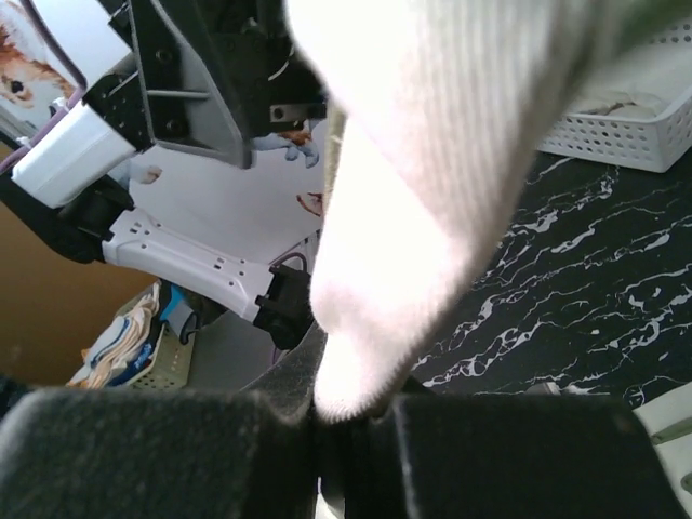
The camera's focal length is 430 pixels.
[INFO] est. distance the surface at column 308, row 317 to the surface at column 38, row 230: 32 cm.
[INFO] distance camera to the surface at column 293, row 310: 52 cm.
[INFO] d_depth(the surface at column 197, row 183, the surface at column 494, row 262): 22 cm.
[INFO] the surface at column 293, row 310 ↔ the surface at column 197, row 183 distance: 39 cm.
